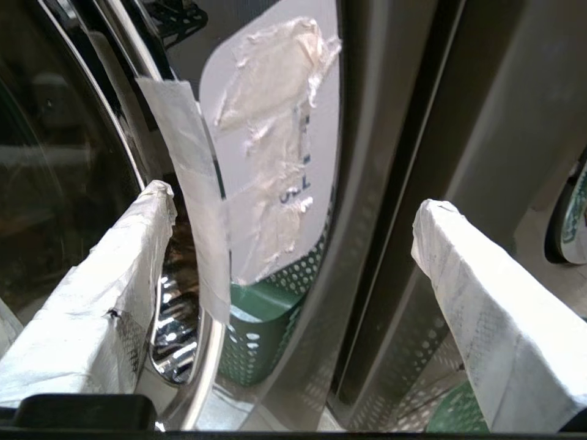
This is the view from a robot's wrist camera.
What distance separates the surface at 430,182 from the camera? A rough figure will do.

About 25 cm from the camera.

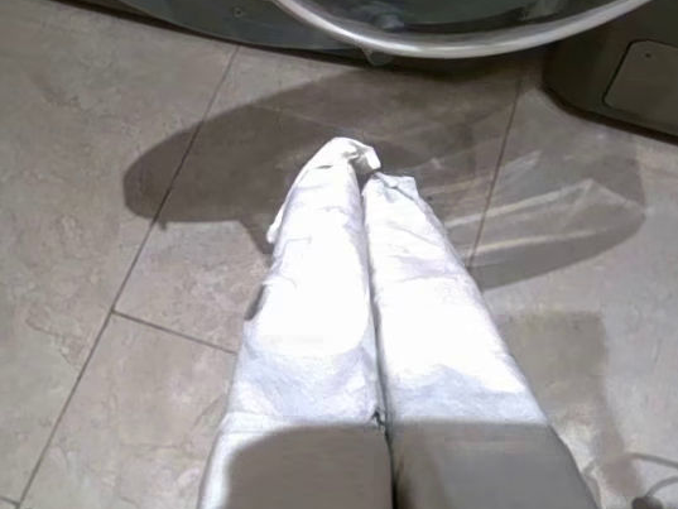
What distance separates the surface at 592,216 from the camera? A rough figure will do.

About 89 cm from the camera.

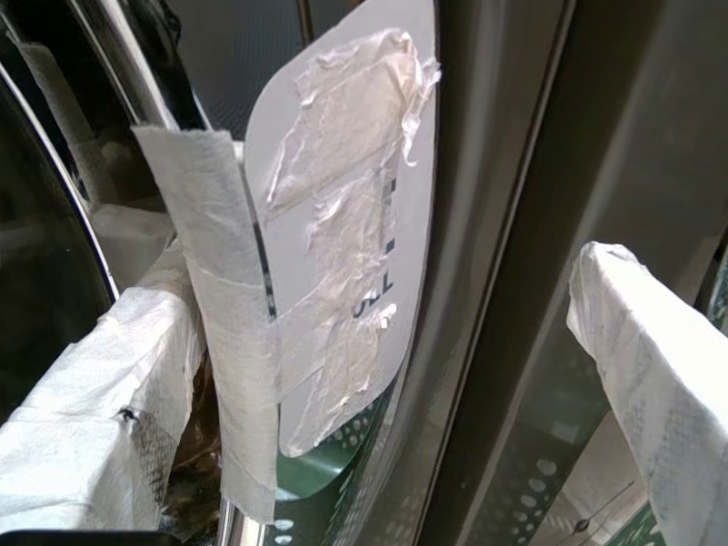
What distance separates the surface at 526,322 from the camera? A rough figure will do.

About 27 cm from the camera.

